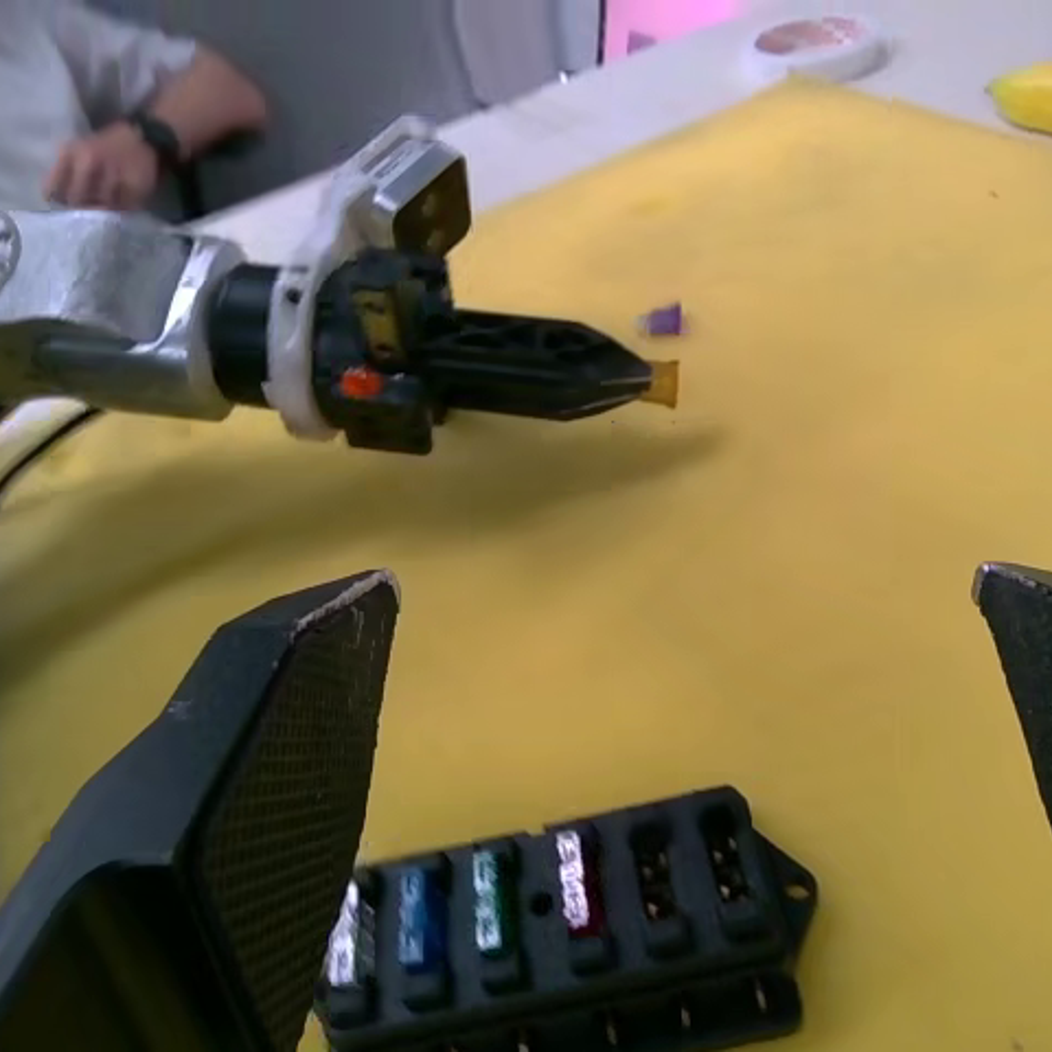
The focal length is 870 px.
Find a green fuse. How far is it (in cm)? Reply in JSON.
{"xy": [487, 866], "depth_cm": 18.8}
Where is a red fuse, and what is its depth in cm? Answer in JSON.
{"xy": [579, 877], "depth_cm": 18.5}
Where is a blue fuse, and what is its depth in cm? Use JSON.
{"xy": [419, 893], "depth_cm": 18.5}
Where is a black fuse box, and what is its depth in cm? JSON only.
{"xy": [643, 930], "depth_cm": 17.7}
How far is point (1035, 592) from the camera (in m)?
0.093
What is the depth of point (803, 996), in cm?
17.8
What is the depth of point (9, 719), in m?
0.281
